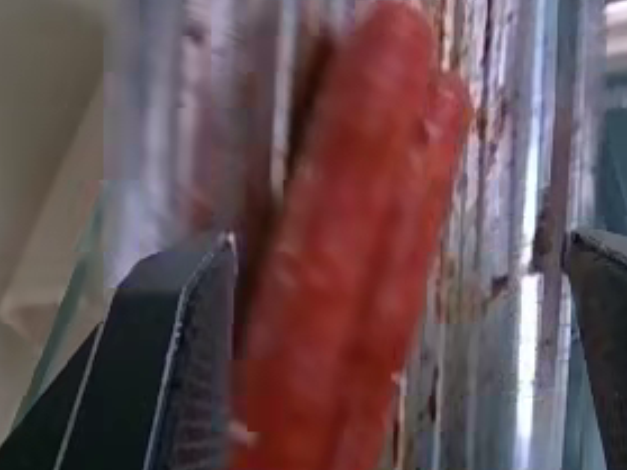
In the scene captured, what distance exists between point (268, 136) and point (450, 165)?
0.041m

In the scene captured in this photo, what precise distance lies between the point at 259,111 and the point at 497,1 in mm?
80

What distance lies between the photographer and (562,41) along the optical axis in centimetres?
21.3

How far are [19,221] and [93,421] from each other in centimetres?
13.7

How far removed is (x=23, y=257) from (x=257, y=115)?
0.074 metres

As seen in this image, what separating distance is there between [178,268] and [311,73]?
82mm

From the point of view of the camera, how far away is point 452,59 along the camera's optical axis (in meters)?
0.191

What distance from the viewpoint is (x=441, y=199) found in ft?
0.567

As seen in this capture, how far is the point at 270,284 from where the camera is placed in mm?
147

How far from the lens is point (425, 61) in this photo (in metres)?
0.164

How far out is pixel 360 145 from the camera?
0.154 meters

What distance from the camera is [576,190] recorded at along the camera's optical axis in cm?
21.8

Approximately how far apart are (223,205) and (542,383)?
0.114 metres

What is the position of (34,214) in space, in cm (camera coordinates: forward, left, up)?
(19.9, 6.3, 0.5)

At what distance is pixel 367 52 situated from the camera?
0.516ft

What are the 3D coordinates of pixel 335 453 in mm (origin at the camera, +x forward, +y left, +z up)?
(152, -4, -37)

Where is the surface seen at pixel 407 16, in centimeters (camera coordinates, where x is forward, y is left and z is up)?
(16.2, -1.7, 4.0)

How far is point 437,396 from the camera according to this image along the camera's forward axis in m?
0.200
